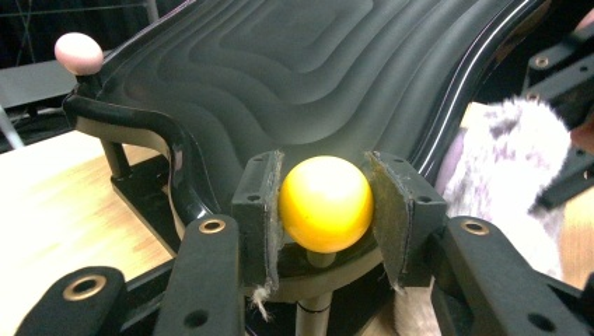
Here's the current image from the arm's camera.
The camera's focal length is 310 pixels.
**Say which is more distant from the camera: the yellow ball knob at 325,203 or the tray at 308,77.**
tray

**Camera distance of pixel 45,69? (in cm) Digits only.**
132.8

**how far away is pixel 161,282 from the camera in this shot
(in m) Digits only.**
0.067

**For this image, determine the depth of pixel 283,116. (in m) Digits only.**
0.181

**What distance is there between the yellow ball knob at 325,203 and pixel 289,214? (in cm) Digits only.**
1.2

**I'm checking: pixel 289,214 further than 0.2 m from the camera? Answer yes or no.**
No.

